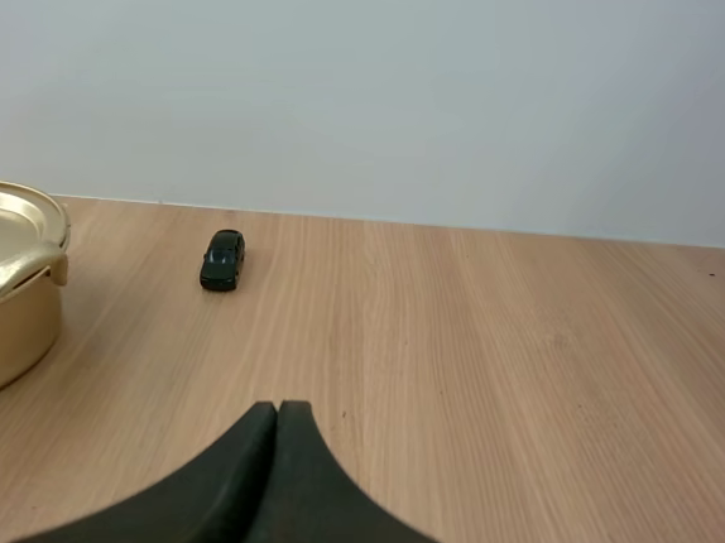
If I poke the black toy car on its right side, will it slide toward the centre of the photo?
no

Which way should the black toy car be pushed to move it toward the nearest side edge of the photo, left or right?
left

